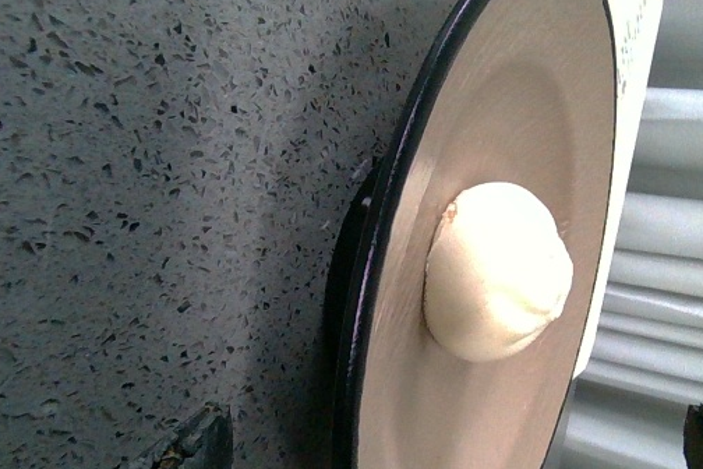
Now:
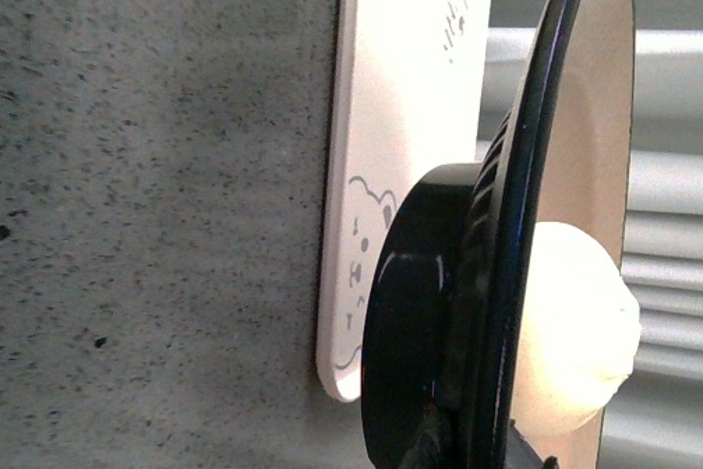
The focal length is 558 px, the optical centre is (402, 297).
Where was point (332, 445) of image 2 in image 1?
hidden
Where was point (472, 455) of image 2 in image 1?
on the gripper
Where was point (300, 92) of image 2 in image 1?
hidden
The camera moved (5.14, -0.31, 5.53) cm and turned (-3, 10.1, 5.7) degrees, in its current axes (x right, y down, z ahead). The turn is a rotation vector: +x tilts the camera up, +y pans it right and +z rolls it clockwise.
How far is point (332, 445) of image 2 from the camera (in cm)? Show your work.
Same point in image 1: hidden, so can't triangulate
Depth ≈ 34.8 cm
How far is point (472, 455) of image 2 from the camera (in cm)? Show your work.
Same point in image 1: it moves with the camera, so can't triangulate
Depth ≈ 7.5 cm
